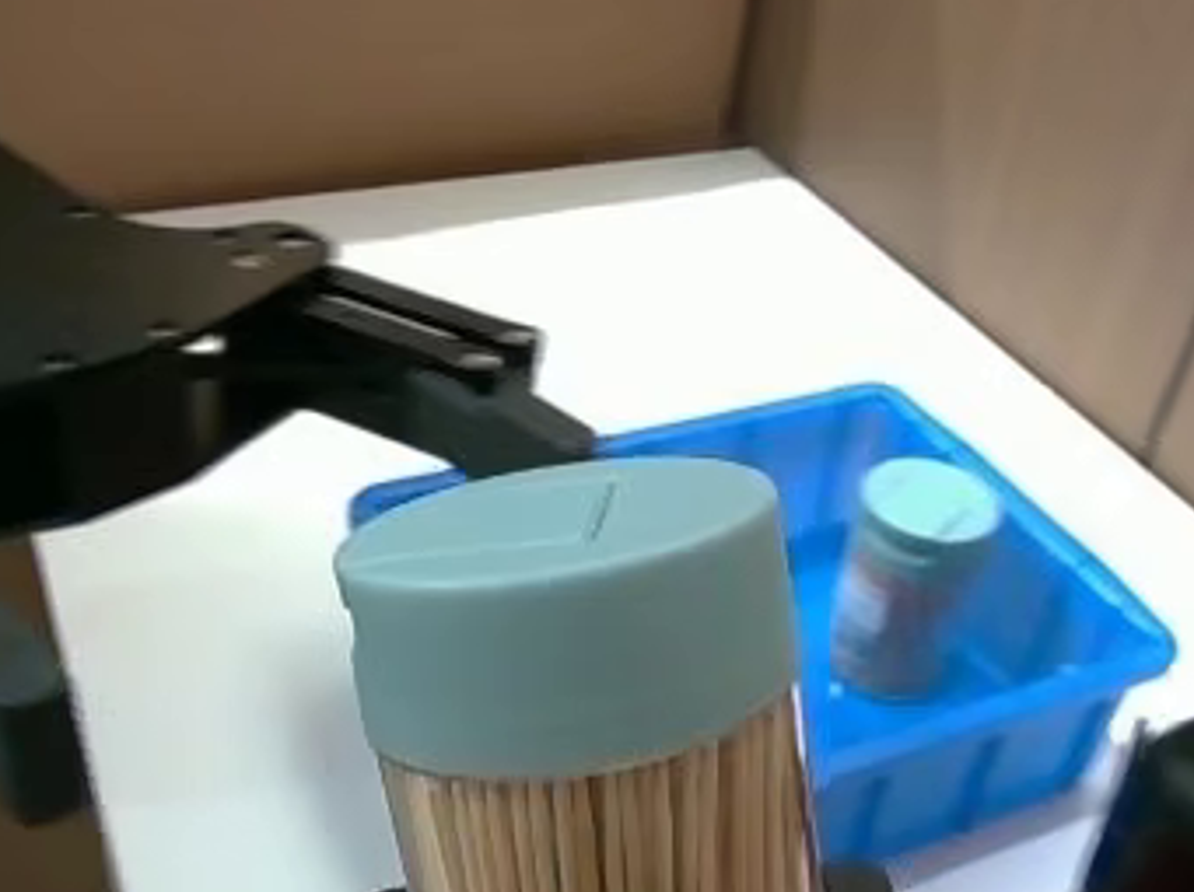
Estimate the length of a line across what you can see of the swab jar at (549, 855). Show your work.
Real size ≈ 4.1 cm
Endpoints: (407, 876), (806, 819)
Apparent size = √((806 − 407)² + (876 − 819)²) = 403 px
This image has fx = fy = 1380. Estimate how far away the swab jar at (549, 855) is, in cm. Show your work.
Depth = focal length × real size ÷ apparent size = 1380 × 4.1 ÷ 403 = 14.0 cm
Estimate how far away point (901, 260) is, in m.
0.810
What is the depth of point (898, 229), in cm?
80.7
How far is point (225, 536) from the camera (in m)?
0.561
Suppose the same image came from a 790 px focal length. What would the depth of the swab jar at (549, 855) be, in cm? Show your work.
Depth = focal length × real size ÷ apparent size = 790 × 4.1 ÷ 403 = 8.0 cm
